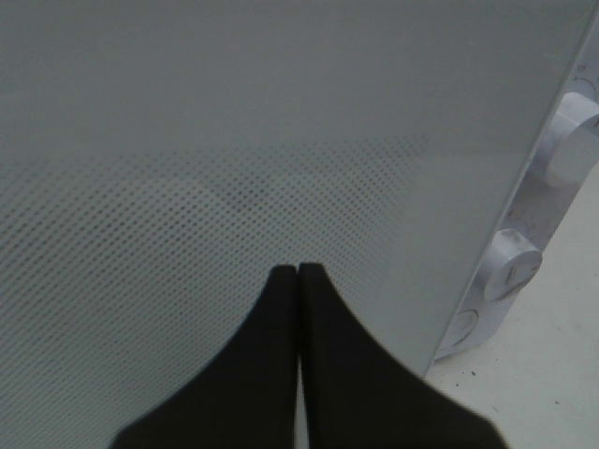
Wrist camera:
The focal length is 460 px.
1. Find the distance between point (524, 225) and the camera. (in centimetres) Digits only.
25
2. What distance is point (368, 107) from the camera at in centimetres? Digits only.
14
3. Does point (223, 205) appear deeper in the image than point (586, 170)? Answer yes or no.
No
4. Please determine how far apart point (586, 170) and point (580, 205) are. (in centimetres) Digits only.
34
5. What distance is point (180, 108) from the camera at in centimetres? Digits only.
13
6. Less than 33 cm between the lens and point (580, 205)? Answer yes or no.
No
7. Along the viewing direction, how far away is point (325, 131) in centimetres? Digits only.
14
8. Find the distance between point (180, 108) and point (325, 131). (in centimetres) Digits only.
4
